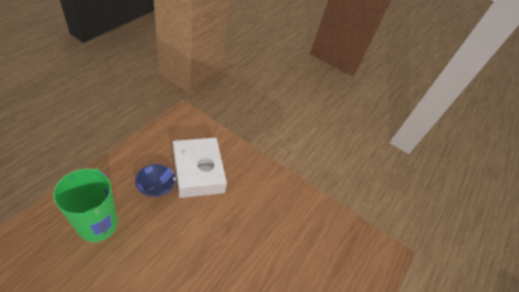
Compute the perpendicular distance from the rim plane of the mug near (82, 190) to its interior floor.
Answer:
12.5 cm
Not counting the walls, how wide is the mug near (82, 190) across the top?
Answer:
9.3 cm
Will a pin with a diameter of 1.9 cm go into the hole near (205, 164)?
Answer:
yes
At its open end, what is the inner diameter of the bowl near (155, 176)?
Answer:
8.0 cm
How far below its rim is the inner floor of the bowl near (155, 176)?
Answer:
2.5 cm
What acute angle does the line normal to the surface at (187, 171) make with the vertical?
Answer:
0°
